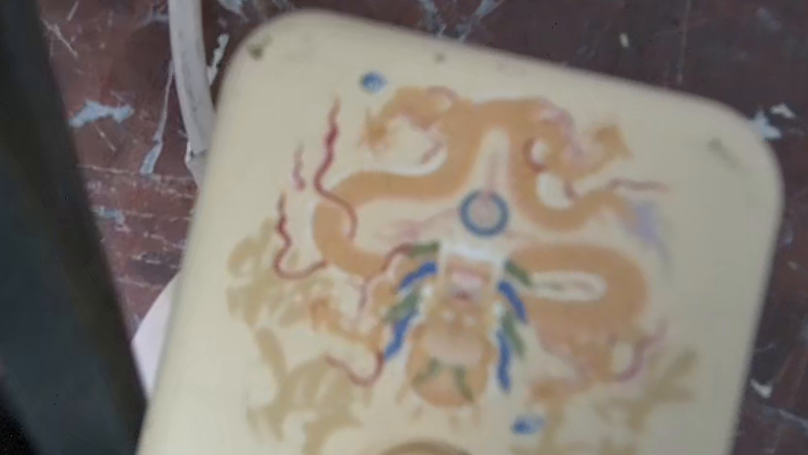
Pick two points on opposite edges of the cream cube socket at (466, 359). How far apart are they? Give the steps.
Actual size ≈ 5.6 cm
Edges: (174, 291), (735, 423)
Size in pixels = √((735 − 174)² + (423 − 291)²) = 576 px
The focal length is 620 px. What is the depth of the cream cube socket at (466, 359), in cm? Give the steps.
Distance = focal length × actual size ÷ size in pixels = 620 × 5.6 ÷ 576 = 6.0 cm
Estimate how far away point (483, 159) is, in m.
0.06
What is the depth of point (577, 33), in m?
0.14
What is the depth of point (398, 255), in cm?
6.0
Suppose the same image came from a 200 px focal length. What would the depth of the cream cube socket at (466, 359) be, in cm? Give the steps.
Distance = focal length × actual size ÷ size in pixels = 200 × 5.6 ÷ 576 = 1.9 cm
